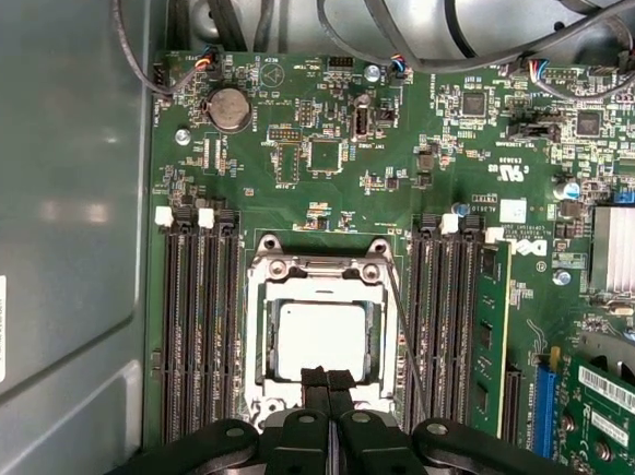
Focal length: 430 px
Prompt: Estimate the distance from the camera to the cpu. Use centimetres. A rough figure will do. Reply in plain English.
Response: The cpu has a depth from the camera of 21 centimetres.

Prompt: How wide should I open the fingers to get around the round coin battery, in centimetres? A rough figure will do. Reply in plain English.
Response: In reality, the round coin battery is 2 centimetres wide.

